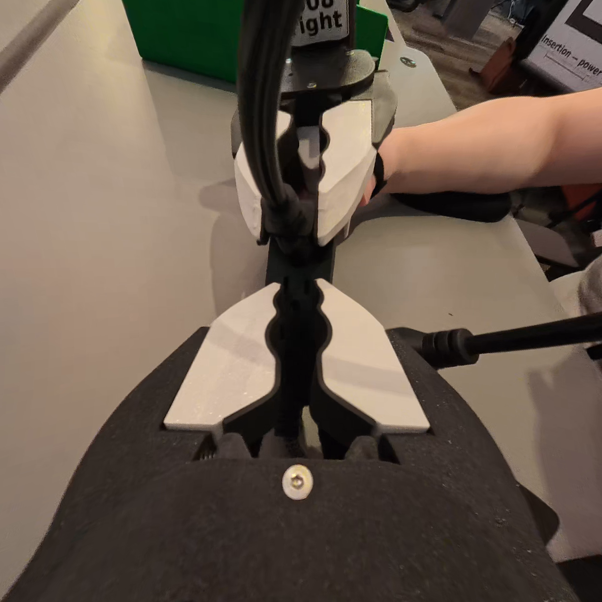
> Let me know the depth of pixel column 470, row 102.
Pixel column 470, row 102 sits about 2283 millimetres away.
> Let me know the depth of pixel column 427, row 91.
Pixel column 427, row 91 sits about 465 millimetres away.
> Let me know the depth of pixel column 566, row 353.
Pixel column 566, row 353 sits about 260 millimetres away.
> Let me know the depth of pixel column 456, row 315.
Pixel column 456, row 315 sits about 249 millimetres away.
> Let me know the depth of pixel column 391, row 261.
Pixel column 391, row 261 sits about 260 millimetres away.
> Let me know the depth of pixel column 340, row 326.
Pixel column 340, row 326 sits about 96 millimetres away.
